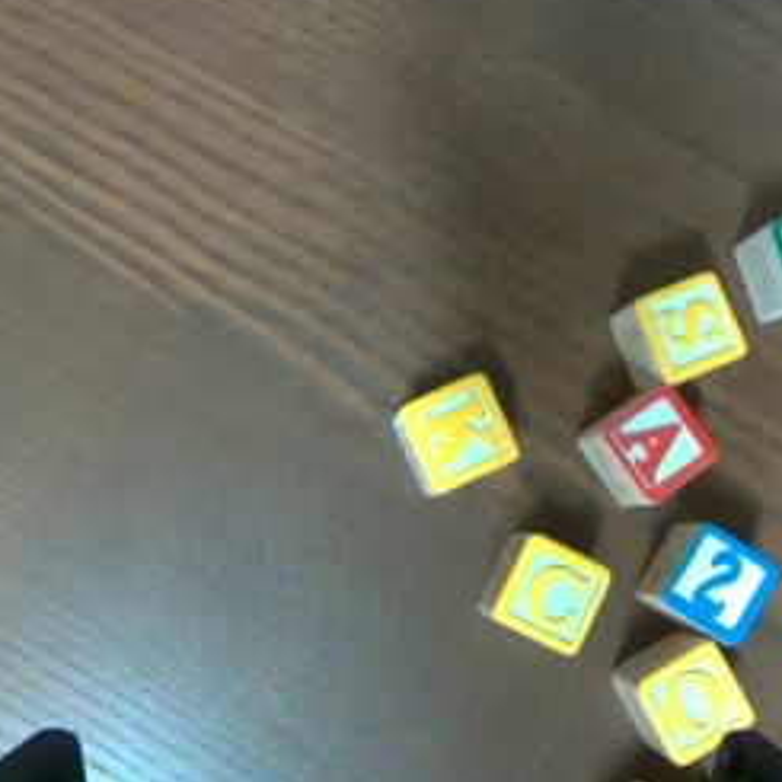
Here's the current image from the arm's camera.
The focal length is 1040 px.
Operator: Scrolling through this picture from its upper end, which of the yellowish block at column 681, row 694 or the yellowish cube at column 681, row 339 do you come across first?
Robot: the yellowish cube
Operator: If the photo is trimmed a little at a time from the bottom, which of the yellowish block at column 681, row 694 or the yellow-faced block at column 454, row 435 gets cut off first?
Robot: the yellowish block
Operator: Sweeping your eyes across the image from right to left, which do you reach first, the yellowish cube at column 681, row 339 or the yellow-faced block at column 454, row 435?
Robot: the yellowish cube
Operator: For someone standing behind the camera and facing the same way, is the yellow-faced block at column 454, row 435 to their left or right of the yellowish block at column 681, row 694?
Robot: left
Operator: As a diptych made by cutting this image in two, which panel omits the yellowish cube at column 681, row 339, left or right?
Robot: left
